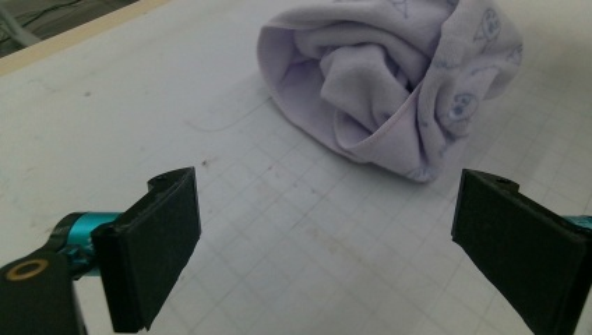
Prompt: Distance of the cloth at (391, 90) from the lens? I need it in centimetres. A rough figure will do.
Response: 20 cm.

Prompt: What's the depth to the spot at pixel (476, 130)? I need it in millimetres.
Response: 255 mm.

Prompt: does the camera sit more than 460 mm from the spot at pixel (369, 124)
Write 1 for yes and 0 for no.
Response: 0

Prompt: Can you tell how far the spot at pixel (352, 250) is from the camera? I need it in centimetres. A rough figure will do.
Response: 20 cm.

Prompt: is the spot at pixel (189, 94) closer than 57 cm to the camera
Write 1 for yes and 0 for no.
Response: 1

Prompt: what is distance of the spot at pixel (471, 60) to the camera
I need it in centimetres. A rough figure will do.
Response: 20 cm.

